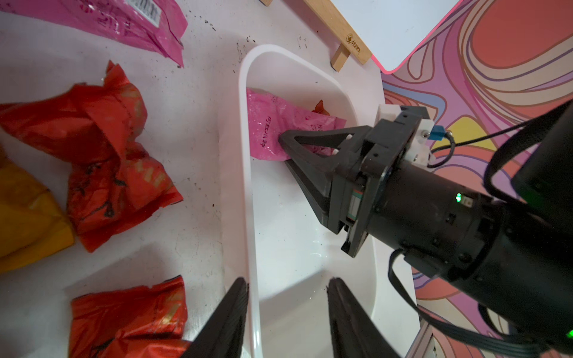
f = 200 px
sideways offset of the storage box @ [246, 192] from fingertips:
2.7 cm to the left.
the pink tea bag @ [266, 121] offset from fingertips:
1.9 cm to the left, 4.7 cm up and 12.3 cm forward.
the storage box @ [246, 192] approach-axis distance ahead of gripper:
5.1 cm.
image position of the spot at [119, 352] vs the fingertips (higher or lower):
Lower.
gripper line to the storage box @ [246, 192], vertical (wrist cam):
1.9 cm up.
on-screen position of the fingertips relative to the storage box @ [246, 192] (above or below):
Below.
